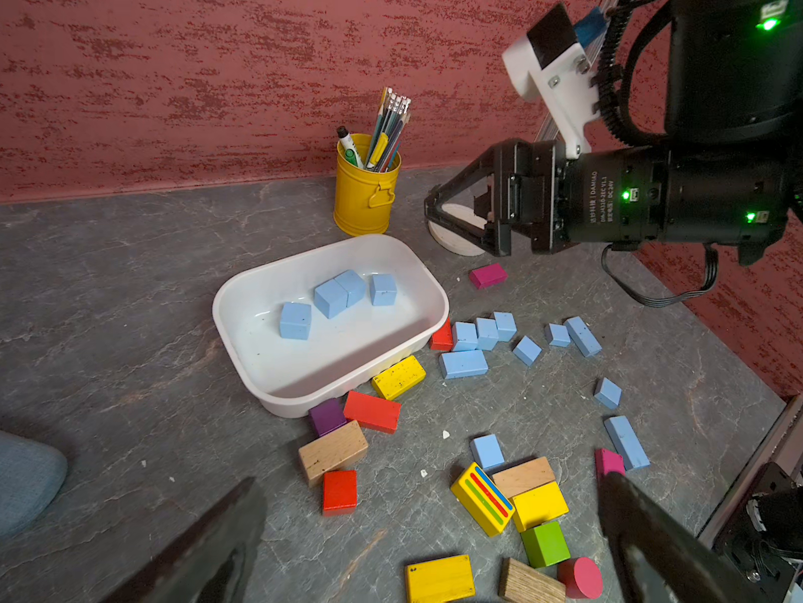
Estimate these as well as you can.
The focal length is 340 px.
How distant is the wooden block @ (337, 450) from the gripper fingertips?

~26.2 cm.

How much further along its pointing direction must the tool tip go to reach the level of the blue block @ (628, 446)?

~24.4 cm.

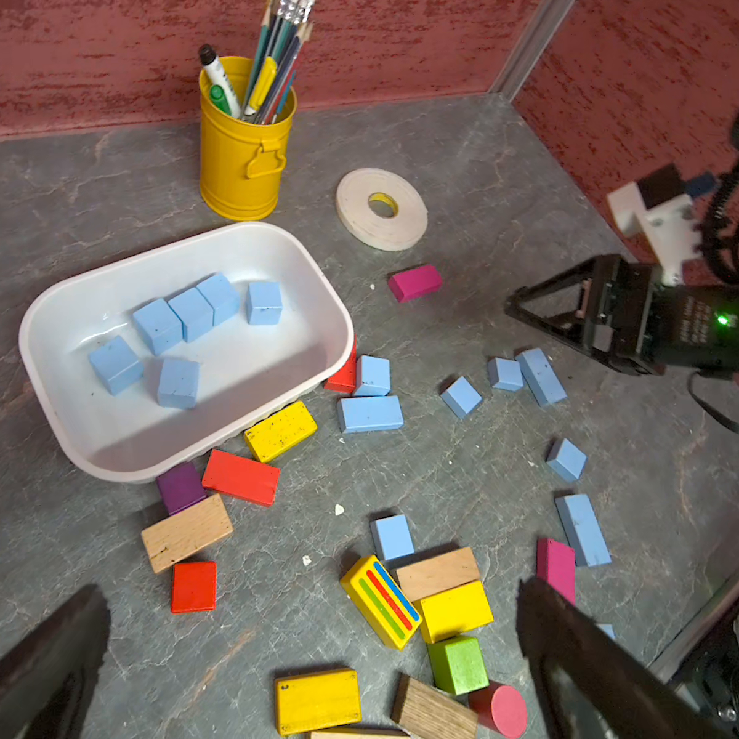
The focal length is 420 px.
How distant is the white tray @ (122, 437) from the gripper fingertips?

~29.6 cm.

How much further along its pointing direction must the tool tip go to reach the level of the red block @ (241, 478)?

~20.4 cm.

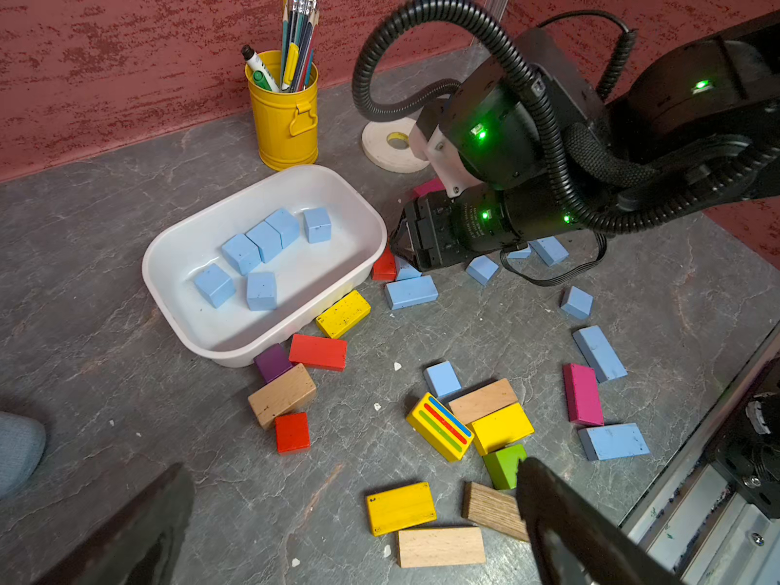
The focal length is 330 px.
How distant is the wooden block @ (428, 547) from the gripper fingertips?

~25.1 cm.

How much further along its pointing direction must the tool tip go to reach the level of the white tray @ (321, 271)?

~32.2 cm.

